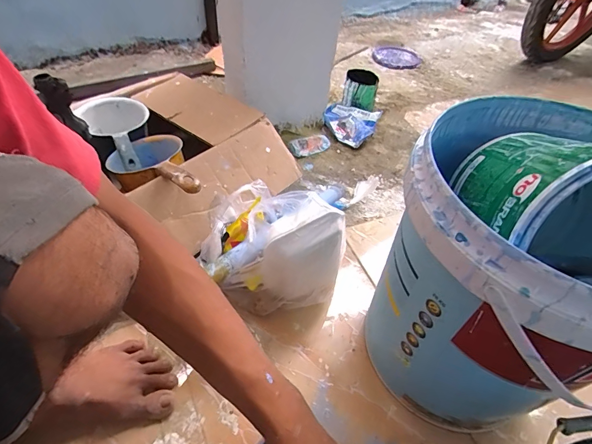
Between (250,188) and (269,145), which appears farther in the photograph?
(269,145)

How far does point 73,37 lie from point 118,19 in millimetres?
163

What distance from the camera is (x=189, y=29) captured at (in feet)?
4.594

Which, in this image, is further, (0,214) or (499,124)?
(499,124)

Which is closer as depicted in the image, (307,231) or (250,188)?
(307,231)

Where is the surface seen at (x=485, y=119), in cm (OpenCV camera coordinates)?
(24.4, -13.2, 46.6)

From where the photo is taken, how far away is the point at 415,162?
0.381m

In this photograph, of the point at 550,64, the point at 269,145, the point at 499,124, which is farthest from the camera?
the point at 550,64

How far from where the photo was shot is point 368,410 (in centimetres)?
53.7

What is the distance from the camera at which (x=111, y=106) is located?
0.812 metres

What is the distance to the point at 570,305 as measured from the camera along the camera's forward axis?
265mm

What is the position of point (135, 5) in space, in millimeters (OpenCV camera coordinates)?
(-561, -756, 1260)

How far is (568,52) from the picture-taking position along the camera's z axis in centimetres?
145.7

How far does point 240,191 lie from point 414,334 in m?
0.323

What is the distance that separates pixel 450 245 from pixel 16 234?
30.1 centimetres

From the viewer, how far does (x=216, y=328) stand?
13.18 inches

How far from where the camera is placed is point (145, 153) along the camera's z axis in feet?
2.458

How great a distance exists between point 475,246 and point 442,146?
20.9 centimetres

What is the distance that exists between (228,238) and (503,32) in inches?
69.79

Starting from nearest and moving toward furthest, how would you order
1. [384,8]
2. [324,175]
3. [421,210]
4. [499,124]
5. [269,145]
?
[421,210] → [499,124] → [269,145] → [324,175] → [384,8]

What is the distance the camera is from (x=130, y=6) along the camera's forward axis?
1259 mm

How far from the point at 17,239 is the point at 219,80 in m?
1.228

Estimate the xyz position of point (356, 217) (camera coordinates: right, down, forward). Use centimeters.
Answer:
(13.6, -1.0, 81.5)
